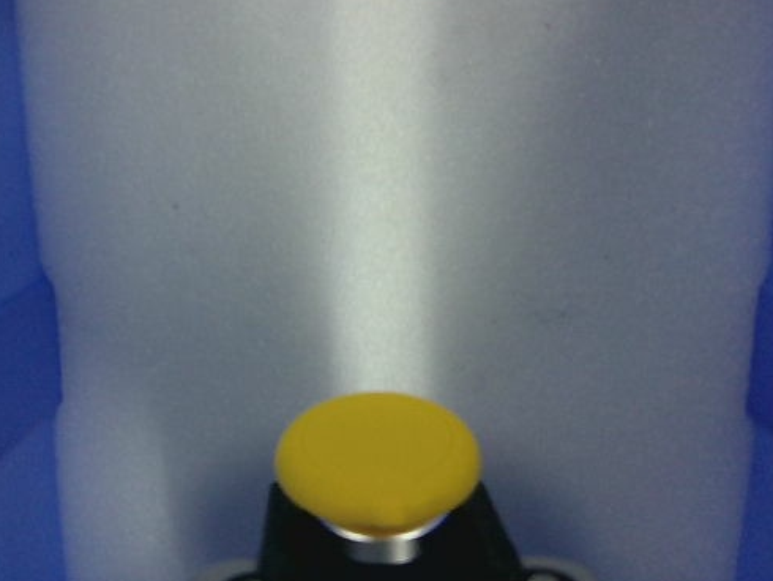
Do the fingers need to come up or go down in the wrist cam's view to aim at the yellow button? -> up
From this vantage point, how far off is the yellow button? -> ~14.5 centimeters
